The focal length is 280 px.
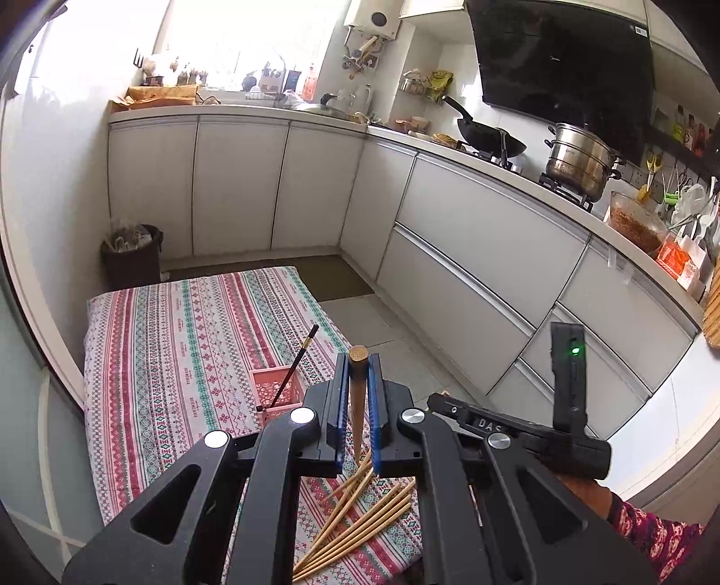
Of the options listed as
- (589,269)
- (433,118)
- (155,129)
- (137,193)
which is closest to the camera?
(589,269)

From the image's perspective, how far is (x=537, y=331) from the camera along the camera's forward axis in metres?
0.70

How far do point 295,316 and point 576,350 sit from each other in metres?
0.60

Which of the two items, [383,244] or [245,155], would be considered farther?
[383,244]

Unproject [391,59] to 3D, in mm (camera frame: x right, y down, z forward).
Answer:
(198, -1510, 1292)

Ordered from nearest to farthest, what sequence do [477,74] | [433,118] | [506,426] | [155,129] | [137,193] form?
[506,426], [155,129], [137,193], [477,74], [433,118]

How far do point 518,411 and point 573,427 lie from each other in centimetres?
80.8

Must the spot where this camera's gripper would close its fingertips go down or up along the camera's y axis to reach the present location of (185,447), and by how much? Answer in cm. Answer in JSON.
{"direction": "down", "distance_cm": 20.7}

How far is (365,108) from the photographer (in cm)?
149.4

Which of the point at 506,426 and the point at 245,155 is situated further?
the point at 245,155

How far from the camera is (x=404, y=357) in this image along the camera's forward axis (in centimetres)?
108.7

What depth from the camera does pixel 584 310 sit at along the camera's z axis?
56.9 centimetres

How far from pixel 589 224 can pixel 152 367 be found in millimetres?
1041

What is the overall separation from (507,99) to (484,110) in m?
0.20

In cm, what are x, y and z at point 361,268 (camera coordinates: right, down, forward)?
(0.4, -13.8, 144.5)

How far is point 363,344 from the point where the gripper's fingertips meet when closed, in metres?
0.98

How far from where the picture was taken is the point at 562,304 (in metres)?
0.63

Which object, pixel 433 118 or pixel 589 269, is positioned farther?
pixel 433 118

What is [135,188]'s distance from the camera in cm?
78.8

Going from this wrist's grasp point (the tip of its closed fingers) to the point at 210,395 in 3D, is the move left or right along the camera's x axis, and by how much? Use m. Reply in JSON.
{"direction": "left", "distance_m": 0.269}

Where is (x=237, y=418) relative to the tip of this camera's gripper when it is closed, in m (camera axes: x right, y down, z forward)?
(-0.209, 0.176, 0.276)

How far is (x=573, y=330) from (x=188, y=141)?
4.074ft

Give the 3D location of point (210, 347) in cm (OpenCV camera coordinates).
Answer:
(-31.0, 10.8, 50.8)

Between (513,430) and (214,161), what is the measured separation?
4.063 ft

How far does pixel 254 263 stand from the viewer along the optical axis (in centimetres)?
133.9

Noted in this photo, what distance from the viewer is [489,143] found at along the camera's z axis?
0.90 meters

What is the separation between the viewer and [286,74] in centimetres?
123.5
